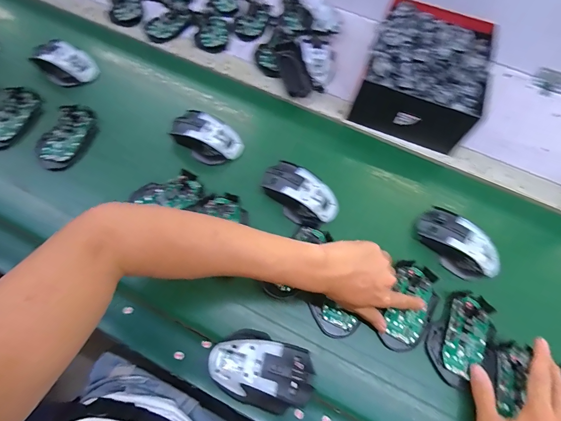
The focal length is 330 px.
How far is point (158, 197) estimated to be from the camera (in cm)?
45.4

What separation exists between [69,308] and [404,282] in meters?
0.388

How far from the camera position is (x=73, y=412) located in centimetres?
44.5

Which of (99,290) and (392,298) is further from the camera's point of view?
(392,298)

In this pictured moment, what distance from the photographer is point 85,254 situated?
0.265m

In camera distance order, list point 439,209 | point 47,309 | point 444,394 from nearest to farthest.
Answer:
point 47,309
point 444,394
point 439,209

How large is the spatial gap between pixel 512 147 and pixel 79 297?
69.1 cm

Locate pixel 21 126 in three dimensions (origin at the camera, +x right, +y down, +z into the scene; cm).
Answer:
(-40.9, -13.2, 48.6)

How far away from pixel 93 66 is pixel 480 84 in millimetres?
637

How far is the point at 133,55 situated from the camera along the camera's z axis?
60.7 cm

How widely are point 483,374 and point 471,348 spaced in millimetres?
32

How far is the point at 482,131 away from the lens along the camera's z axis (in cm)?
61.6

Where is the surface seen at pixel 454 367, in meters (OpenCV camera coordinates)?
(0.206, 0.188, 0.404)

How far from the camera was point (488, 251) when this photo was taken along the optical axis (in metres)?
0.465

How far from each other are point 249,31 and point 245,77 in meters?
0.121

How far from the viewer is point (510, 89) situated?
2.132 feet

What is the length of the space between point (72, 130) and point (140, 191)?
0.518ft

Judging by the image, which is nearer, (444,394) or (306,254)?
(306,254)

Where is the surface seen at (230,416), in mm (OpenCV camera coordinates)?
(-78, 318, 497)

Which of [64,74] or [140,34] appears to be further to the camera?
[140,34]

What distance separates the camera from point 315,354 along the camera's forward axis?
1.303ft

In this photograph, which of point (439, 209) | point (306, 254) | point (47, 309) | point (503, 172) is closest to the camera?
point (47, 309)

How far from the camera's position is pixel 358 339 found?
41.7cm
